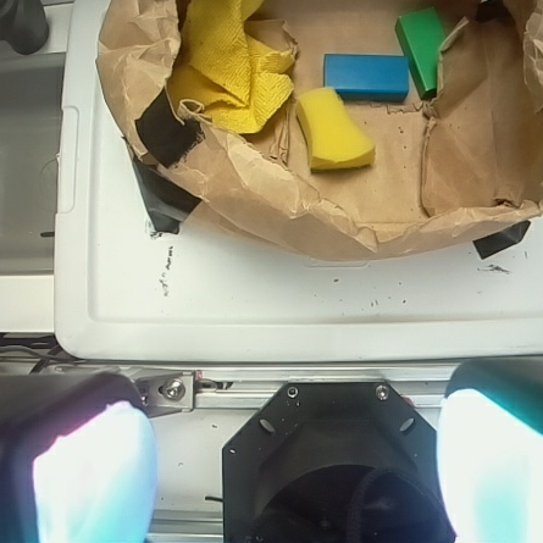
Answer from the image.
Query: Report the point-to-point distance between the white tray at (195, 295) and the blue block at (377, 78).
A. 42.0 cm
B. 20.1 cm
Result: B
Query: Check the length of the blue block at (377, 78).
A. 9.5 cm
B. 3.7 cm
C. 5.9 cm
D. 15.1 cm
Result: C
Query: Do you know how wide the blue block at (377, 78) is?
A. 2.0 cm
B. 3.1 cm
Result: B
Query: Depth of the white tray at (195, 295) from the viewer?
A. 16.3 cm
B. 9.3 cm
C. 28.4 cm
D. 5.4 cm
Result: C
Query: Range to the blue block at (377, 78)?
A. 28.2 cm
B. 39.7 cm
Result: A
